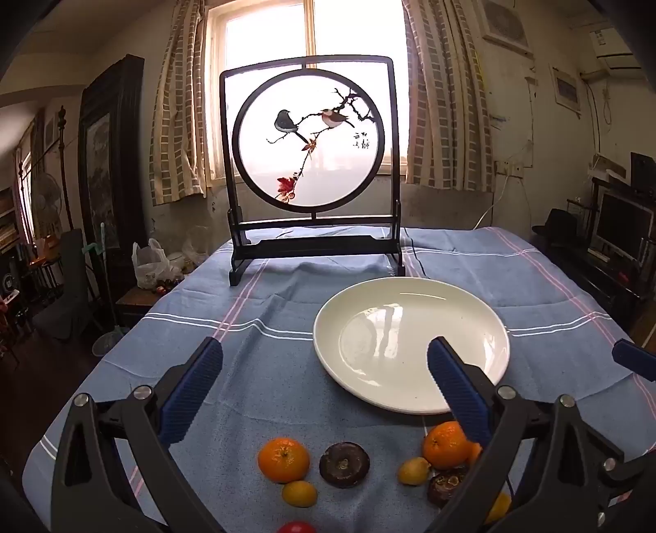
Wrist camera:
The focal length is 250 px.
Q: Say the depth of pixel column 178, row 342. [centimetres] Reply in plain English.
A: The depth of pixel column 178, row 342 is 31.7 centimetres.
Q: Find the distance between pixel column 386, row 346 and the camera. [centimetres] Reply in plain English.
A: From the lens, pixel column 386, row 346 is about 30.3 centimetres away.
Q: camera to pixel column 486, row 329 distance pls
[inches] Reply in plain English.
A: Relative to the camera, pixel column 486, row 329 sits at a depth of 11.4 inches.
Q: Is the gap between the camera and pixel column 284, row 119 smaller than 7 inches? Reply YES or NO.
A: NO.
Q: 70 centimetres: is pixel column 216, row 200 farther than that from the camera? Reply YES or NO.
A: YES.
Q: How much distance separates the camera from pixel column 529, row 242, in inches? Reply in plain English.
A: The z-distance from the camera to pixel column 529, row 242 is 41.8 inches.
